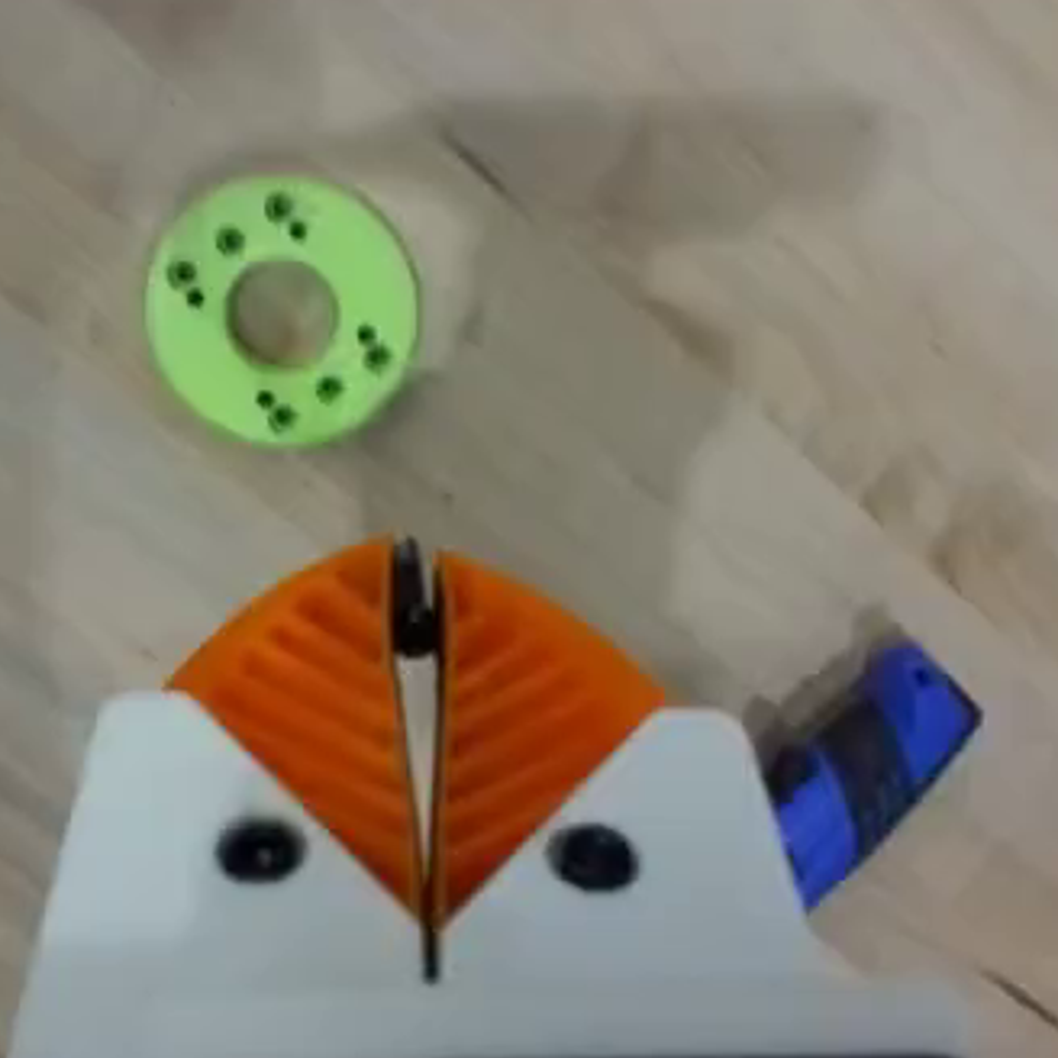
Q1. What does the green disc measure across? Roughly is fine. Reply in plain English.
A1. The green disc: about 9 cm.

